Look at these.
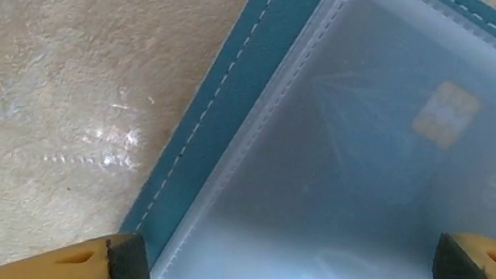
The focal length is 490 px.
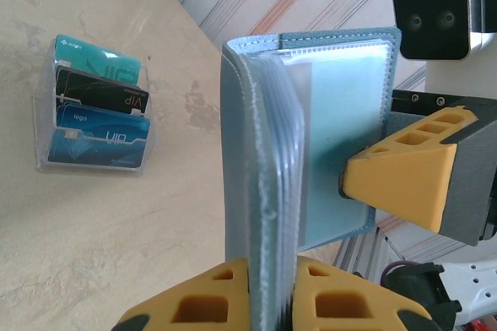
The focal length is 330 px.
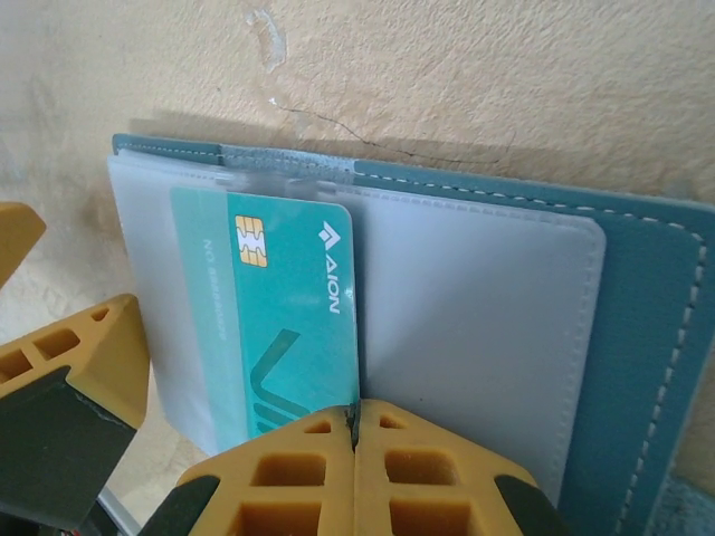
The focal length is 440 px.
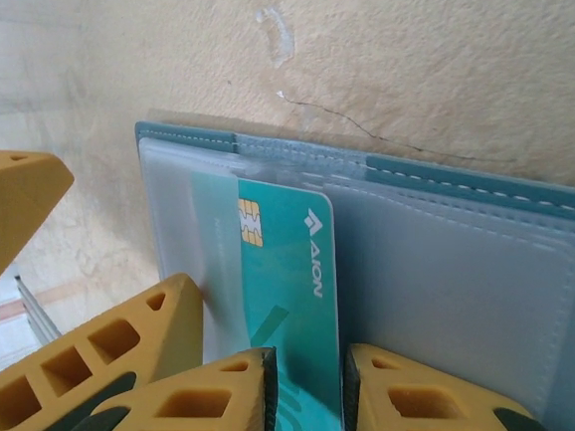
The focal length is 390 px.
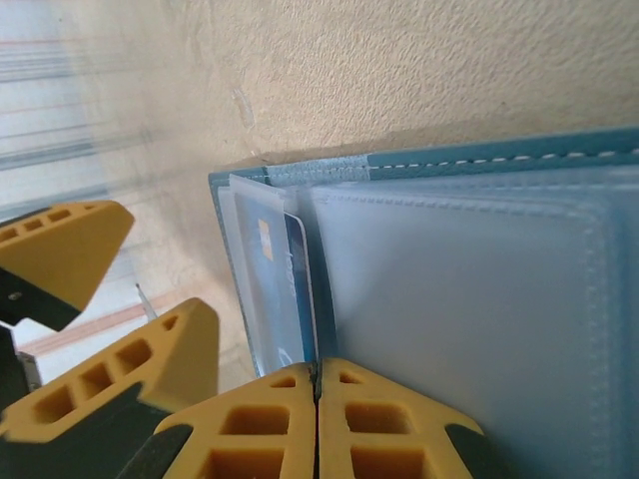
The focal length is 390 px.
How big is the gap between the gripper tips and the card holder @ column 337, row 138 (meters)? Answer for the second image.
0.061 m
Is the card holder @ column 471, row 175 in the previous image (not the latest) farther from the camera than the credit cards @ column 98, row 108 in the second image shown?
no
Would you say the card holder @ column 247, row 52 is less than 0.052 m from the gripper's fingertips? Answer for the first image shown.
yes
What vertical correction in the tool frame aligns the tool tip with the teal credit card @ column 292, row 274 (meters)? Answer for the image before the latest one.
up: 0.021 m
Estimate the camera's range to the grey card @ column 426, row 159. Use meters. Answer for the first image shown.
0.093 m
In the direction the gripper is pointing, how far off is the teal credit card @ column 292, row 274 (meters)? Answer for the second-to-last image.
0.006 m
